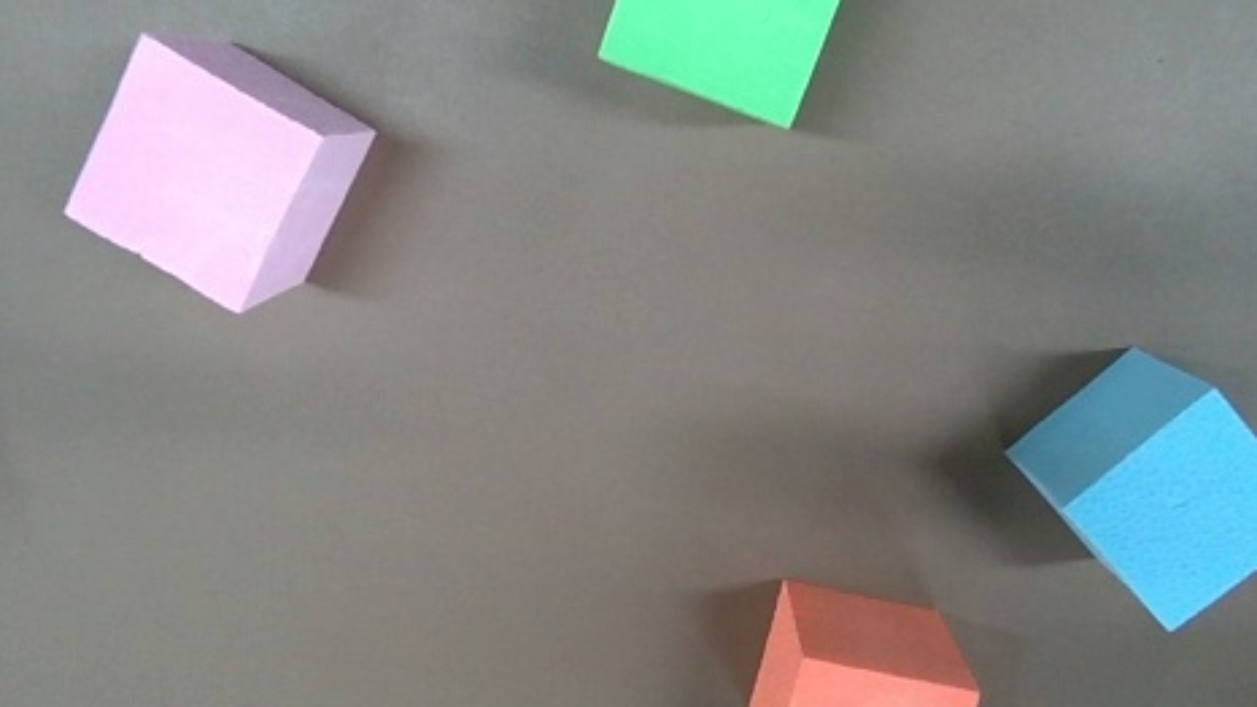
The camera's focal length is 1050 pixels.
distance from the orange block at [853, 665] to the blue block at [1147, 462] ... 11.5 centimeters
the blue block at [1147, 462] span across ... 8.0 centimeters
